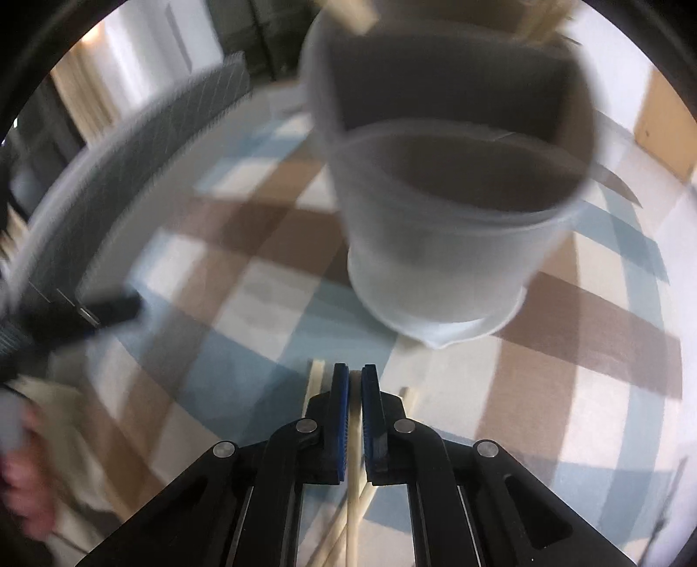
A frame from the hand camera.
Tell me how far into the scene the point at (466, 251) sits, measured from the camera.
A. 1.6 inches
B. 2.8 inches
B. 2.8 inches
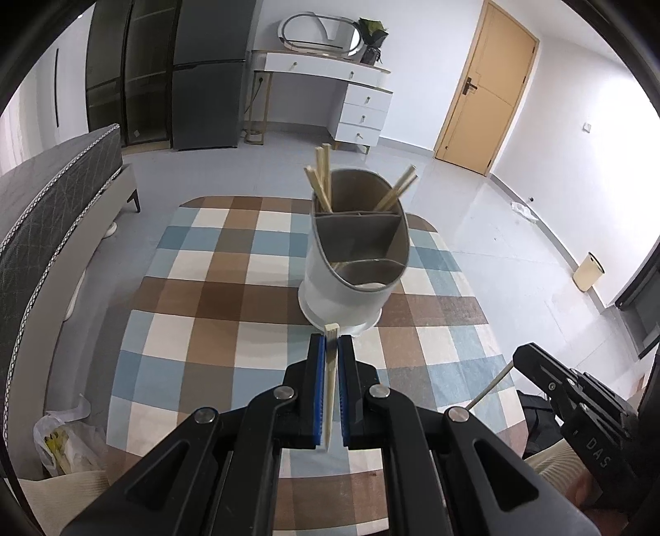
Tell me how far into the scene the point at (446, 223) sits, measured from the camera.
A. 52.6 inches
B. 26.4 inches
A. 52.6 inches
